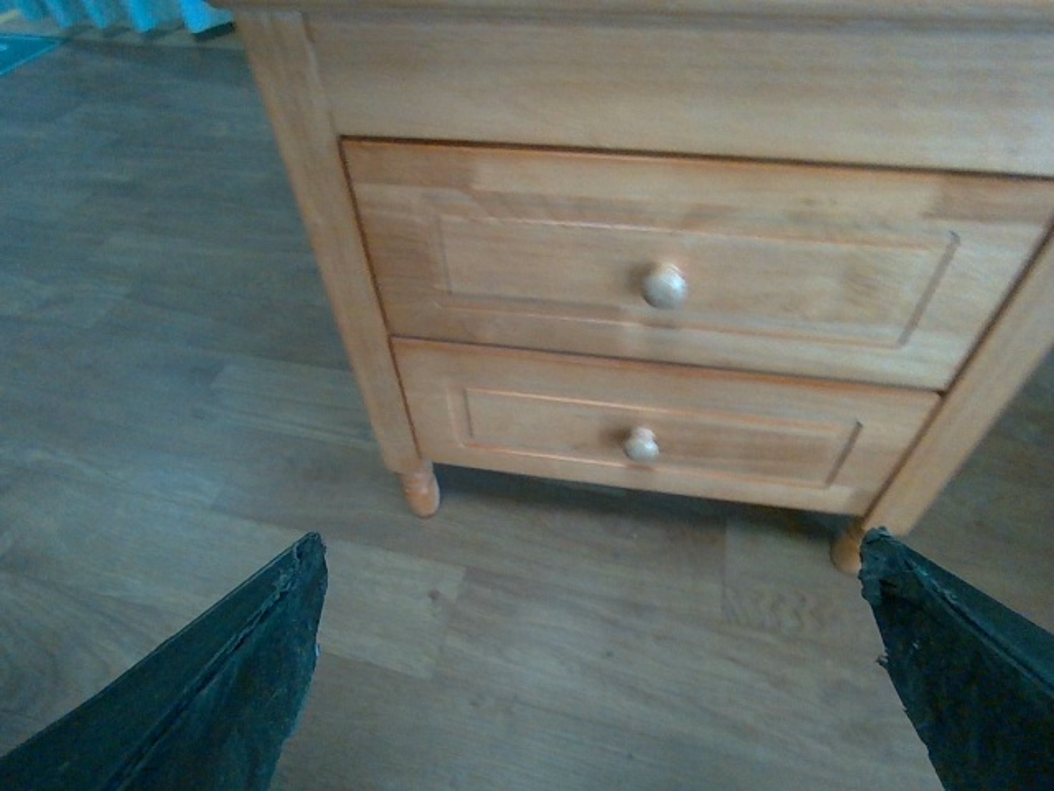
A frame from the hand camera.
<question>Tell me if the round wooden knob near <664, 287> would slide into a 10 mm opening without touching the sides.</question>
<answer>No</answer>
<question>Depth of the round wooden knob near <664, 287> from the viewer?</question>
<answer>Around 374 mm</answer>
